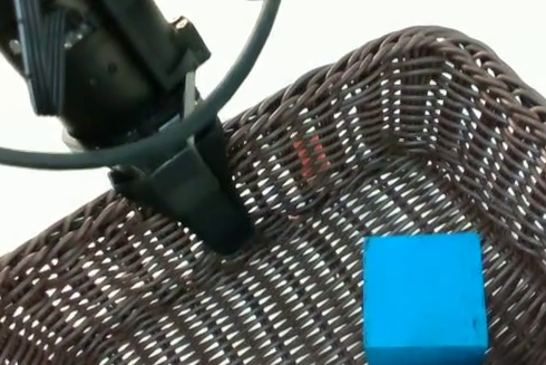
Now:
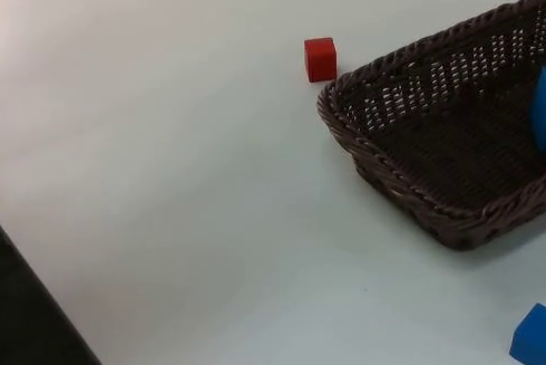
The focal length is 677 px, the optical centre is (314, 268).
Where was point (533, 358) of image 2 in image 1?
out of view
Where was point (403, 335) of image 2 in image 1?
out of view
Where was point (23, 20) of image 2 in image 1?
out of view
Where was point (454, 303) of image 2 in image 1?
out of view
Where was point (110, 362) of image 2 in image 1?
out of view
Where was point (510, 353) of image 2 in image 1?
out of view
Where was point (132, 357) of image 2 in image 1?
out of view
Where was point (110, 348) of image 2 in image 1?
out of view
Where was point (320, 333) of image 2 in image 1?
out of view
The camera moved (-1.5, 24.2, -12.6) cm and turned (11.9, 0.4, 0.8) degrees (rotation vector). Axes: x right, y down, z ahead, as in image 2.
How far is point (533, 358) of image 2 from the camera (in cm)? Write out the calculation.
Match in image 1: out of view, so can't triangulate
Estimated depth ≈ 43.7 cm
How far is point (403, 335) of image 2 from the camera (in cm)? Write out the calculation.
Match in image 1: out of view, so can't triangulate
Estimated depth ≈ 46.9 cm
